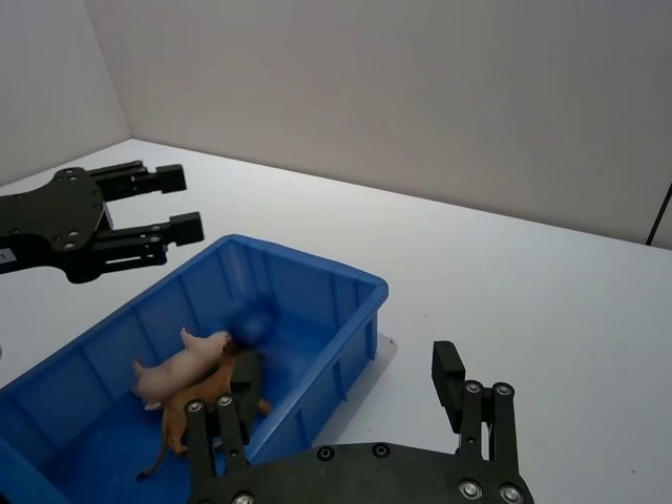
What's the distance from my viewpoint to the spot at pixel 414,391?
0.326 meters.
What's the distance from my viewpoint to the pig near 179,369?
0.316 meters.
What's the distance from my viewpoint to the spot at pixel 58,240?
0.223 meters.
What's the distance from my viewpoint to the spot at pixel 113,400?
0.324 meters.
What's the distance from my viewpoint to the spot at pixel 332,203?
0.585 meters.
What's the distance from my viewpoint to the spot at pixel 449,122?
0.510 meters.
